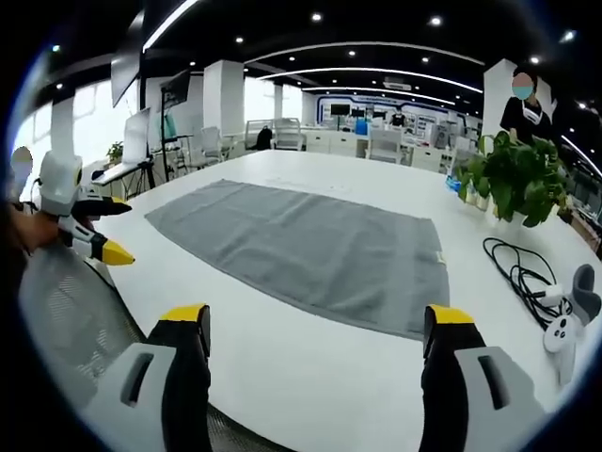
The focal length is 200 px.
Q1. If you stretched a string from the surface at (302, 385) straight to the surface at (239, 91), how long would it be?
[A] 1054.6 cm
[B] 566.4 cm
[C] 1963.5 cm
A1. B

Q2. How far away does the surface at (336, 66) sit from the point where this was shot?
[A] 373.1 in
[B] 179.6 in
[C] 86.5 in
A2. B

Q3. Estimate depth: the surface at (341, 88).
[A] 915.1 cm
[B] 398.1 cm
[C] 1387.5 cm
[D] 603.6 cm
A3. D

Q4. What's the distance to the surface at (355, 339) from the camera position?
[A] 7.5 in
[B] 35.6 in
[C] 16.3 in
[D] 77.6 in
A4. A

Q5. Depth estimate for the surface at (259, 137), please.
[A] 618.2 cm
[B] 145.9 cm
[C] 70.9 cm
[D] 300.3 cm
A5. D

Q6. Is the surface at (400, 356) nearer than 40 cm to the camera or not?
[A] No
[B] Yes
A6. B

